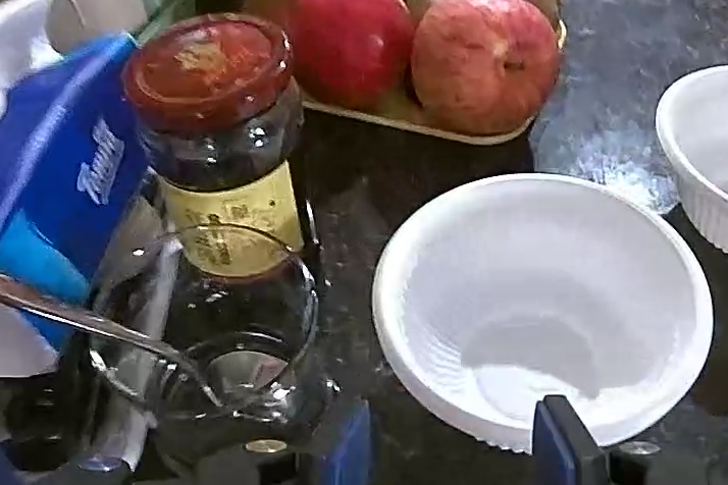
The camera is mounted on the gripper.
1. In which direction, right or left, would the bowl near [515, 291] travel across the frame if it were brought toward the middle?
left
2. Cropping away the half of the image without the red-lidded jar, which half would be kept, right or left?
left
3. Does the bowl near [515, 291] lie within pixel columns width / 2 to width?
yes
